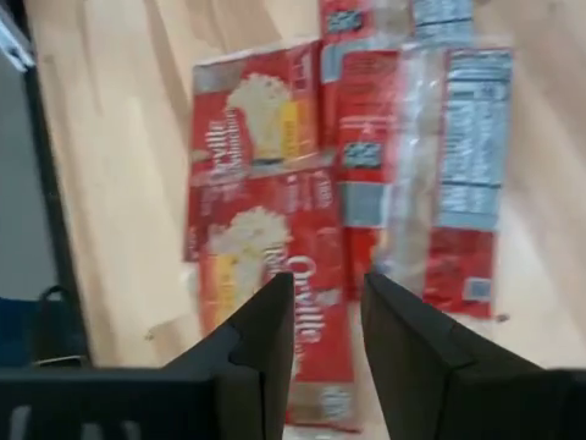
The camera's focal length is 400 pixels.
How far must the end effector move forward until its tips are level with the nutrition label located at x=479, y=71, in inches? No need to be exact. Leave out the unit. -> 6
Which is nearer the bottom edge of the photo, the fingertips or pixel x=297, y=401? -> pixel x=297, y=401
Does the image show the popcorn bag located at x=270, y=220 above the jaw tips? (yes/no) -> yes
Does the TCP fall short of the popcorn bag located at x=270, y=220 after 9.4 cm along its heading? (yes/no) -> yes
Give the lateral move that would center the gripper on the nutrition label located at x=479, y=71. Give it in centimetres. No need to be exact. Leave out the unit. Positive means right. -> 11
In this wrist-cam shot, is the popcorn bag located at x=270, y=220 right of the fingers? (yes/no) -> no
